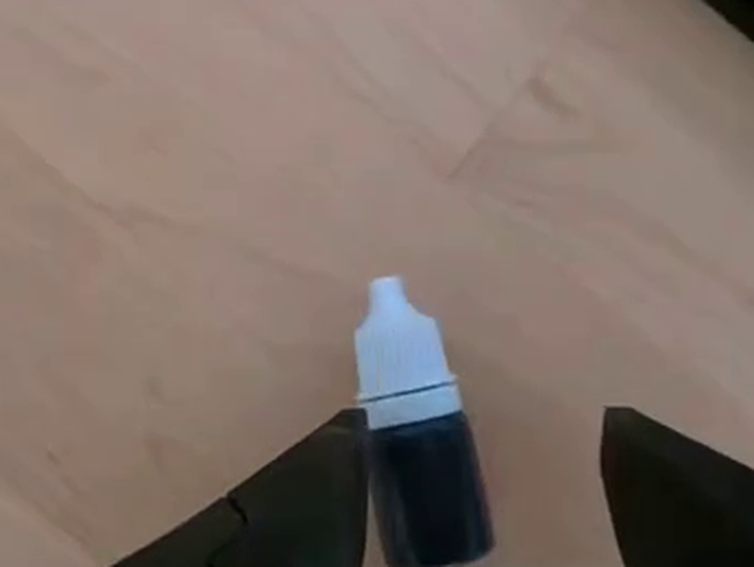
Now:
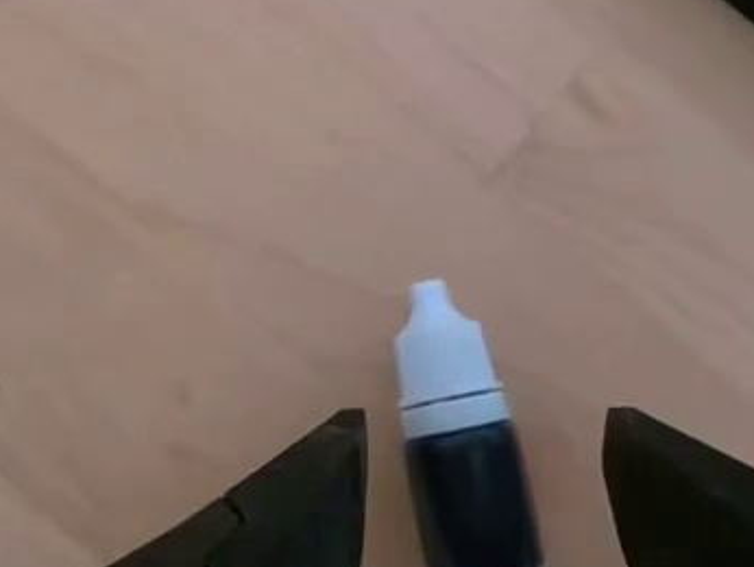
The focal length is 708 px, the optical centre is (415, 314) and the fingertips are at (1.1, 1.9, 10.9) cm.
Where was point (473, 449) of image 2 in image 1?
[428, 440]
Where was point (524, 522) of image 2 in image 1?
[476, 507]
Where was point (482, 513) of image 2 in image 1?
[436, 500]
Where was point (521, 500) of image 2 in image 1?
[474, 487]
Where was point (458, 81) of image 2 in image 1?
[423, 82]
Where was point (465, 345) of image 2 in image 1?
[421, 341]
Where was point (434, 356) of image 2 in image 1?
[391, 351]
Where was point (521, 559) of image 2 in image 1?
[471, 542]
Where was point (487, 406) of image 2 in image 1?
[442, 399]
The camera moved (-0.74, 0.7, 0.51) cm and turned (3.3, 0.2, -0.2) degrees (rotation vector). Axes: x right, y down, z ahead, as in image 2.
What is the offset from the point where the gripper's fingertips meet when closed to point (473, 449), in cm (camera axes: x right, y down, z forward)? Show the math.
Same point in image 1: (428, 440)
Lens distortion: small
With the camera's turn undone = (428, 440) rotated by (-3.3, -0.2, 0.2) degrees = (425, 483)
Disparity in x = 425 - 473 = -48 px
Pixels from centre = 425 - 415 = 10 px
Depth = (focal length * move right - pixels from centre * move ahead) / disparity = (708 * (-0.74) - 10 * 0.51) / (-48) = (-523.92 - 5.1) / (-48) = -529.02 / (-48) = 11.0 cm
Right of the camera = (x - centre x) * depth / focal length = (473 - 415) * 11.0 / 708 = 0.9 cm
Down from the camera = (y - centre y) * depth / focal length = (449 - 314) * 11.0 / 708 = 2.1 cm
Offset = (right, down, depth) - fingertips = (0.9, 2.1, 11.0) - (1.1, 1.9, 10.9) = (-0.2, 0.2, 0.1) cm
Between the fingers? yes
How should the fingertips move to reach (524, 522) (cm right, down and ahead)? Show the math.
Same point in image 1: (476, 507)
Lens distortion: small
With the camera's turn undone = (476, 507) rotated by (-3.3, -0.2, 0.2) degrees = (474, 552)
Disparity in x = 474 - 524 = -50 px
Pixels from centre = 474 - 415 = 59 px
Depth = (focal length * move right - pixels from centre * move ahead) / disparity = (708 * (-0.74) - 59 * 0.51) / (-50) = (-523.92 - 30.09) / (-50) = -554.01 / (-50) = 11.1 cm
Right of the camera = (x - centre x) * depth / focal length = (524 - 415) * 11.1 / 708 = 1.7 cm
Down from the camera = (y - centre y) * depth / focal length = (522 - 314) * 11.1 / 708 = 3.3 cm
Offset = (right, down, depth) - fingertips = (1.7, 3.3, 11.1) - (1.1, 1.9, 10.9) = (0.6, 1.4, 0.2) cm
Between the fingers? maybe
